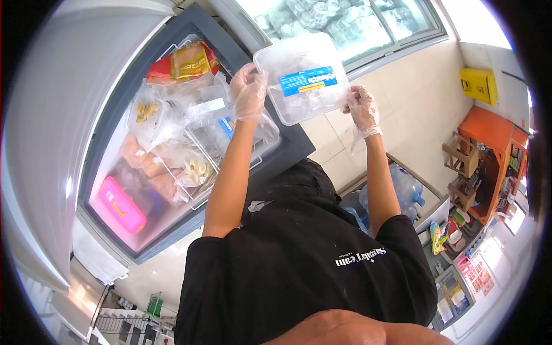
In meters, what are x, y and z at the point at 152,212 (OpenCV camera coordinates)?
(-0.904, 0.285, 1.118)

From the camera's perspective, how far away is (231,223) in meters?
0.354

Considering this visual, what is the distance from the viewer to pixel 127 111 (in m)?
0.517

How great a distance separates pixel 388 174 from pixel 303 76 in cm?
30.0

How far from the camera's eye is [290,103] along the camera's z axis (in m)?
0.389

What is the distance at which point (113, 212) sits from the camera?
87.7 centimetres

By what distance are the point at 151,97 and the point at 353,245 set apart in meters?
0.680

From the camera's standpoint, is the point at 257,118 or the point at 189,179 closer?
the point at 257,118

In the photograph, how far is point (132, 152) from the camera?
774 millimetres

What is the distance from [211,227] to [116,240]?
1219 mm

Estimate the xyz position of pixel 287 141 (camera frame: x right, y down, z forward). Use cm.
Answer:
(5.5, -11.2, 57.8)

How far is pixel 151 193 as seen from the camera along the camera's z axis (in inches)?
41.33

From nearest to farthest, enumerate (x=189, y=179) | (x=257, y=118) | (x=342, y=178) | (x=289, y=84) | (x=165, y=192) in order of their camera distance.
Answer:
(x=257, y=118) < (x=289, y=84) < (x=189, y=179) < (x=165, y=192) < (x=342, y=178)

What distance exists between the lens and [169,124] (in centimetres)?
53.3

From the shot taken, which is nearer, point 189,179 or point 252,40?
point 252,40

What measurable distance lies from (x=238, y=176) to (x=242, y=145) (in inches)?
2.47

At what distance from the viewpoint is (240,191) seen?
36.3 centimetres

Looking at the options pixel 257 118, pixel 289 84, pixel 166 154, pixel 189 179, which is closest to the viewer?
pixel 257 118

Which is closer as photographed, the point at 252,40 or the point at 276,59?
the point at 276,59

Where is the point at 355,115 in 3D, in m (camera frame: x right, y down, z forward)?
(0.190, -0.135, 0.348)

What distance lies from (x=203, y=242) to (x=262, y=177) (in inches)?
12.58

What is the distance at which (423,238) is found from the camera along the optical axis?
74.7 centimetres

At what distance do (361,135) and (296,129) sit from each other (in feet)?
0.786
